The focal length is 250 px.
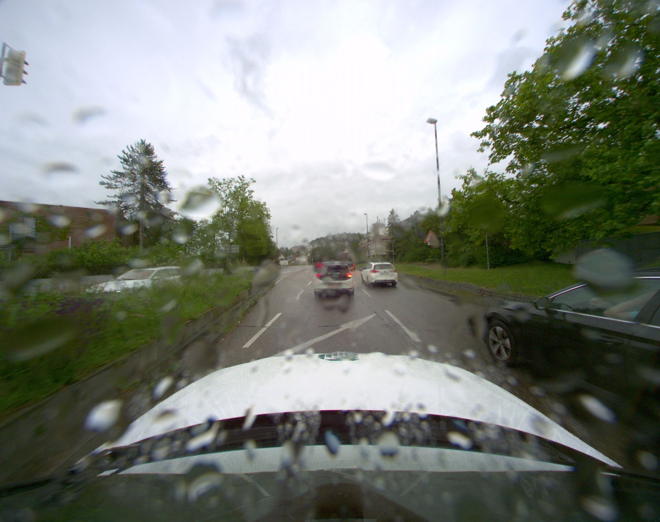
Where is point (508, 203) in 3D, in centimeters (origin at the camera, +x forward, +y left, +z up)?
(1330, -937, 298)

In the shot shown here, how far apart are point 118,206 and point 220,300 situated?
36146 mm

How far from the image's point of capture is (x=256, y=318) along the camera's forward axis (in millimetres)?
6718

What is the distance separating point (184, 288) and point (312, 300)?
4.58 metres

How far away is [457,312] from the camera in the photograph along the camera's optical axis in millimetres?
7136

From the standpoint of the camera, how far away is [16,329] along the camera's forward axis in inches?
94.6

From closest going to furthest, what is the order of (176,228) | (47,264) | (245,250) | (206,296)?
(47,264) → (206,296) → (176,228) → (245,250)

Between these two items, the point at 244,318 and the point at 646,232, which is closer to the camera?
the point at 244,318

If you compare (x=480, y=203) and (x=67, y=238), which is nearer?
(x=480, y=203)

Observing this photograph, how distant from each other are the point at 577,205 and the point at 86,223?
46.2m

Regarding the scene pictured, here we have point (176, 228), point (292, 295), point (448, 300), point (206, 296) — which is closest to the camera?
point (206, 296)

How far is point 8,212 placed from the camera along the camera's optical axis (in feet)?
91.7

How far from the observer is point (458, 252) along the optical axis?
31.1 m

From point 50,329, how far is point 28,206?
1693 inches

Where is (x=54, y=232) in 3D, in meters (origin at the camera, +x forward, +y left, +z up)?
(29.71, 33.77, 3.27)

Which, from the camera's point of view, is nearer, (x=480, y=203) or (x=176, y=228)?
(x=480, y=203)

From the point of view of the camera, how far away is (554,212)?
971 cm

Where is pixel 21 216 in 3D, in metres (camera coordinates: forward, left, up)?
(28.43, 36.11, 4.89)

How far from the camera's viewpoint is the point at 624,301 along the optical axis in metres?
2.46

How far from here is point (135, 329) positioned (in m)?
3.46

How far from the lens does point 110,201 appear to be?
32.4 metres

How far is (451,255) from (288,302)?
29.4 metres

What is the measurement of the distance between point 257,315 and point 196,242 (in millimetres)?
43667
